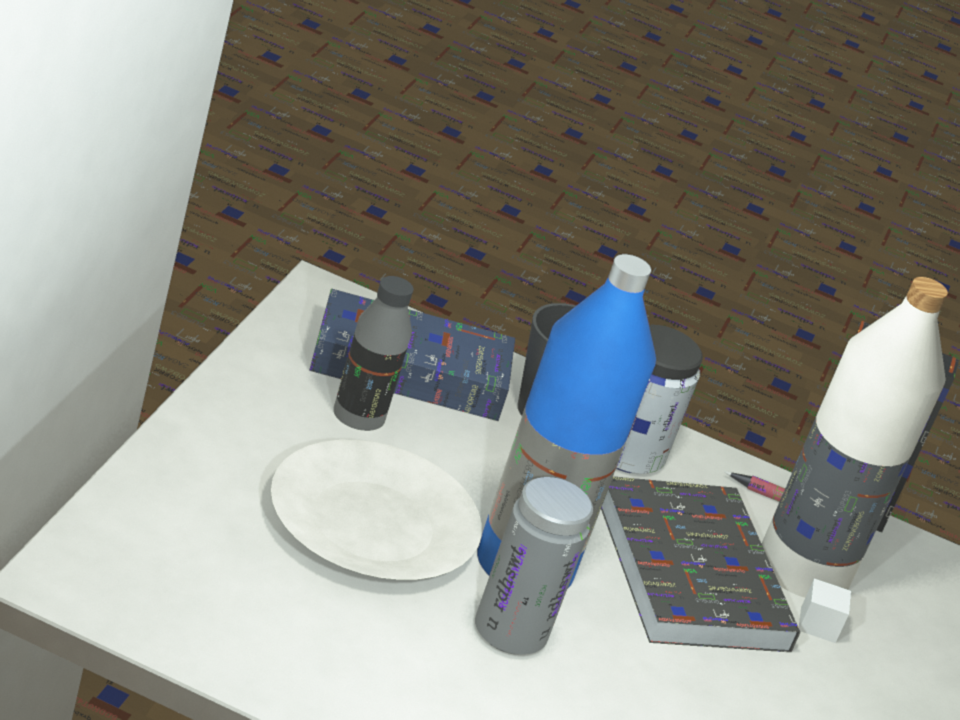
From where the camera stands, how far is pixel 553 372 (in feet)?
5.842

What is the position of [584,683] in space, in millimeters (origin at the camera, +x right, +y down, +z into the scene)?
(85, 263, 1810)

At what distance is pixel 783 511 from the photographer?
77.71 inches

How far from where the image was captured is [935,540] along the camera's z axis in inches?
83.21

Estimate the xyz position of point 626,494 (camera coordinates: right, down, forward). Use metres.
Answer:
(0.132, 0.121, 1.998)

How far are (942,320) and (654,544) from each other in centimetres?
266.3

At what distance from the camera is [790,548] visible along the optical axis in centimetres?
196.9

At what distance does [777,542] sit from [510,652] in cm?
30.6

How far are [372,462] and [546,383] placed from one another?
0.772ft

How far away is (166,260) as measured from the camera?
7.430 ft

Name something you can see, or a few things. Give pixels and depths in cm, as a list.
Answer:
- bottle (581, 400): 177.3 cm
- jar (534, 565): 175.8 cm

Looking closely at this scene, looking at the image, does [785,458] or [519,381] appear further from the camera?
[785,458]

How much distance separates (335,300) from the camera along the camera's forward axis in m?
2.107

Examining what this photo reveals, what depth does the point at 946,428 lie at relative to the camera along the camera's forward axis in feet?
13.599

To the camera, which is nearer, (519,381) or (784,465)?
(519,381)

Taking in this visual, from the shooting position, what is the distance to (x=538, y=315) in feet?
6.803

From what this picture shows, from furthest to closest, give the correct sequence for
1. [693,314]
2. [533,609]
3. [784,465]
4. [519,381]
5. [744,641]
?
1. [693,314]
2. [784,465]
3. [519,381]
4. [744,641]
5. [533,609]

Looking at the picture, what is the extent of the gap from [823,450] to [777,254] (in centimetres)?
264.3
